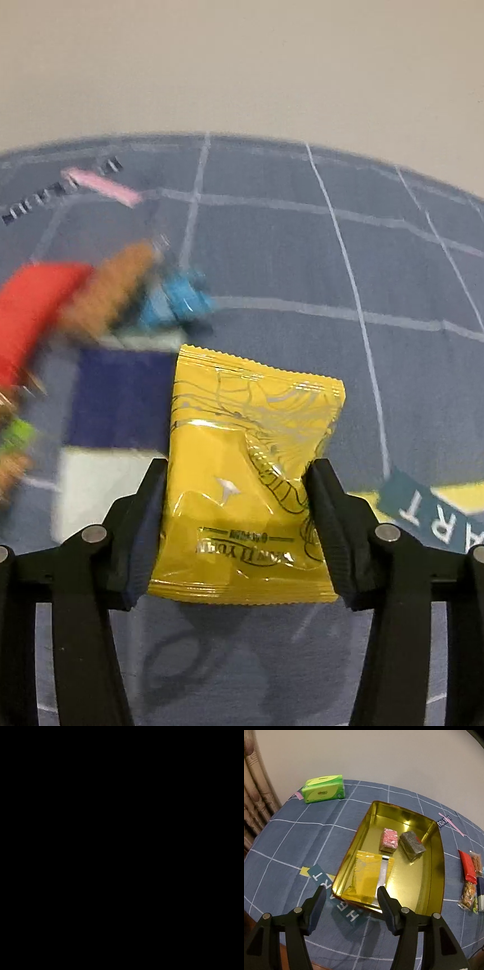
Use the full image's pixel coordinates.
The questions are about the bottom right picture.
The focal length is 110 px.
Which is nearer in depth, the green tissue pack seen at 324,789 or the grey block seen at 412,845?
The grey block is nearer.
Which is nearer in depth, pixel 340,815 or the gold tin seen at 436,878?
The gold tin seen at 436,878 is nearer.
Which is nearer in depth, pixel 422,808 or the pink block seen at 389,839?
The pink block seen at 389,839 is nearer.
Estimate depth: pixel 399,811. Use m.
Depth: 0.27 metres.
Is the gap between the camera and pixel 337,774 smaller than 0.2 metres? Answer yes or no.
No
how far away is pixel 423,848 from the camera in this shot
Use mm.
It's roughly 220 millimetres from the lens.
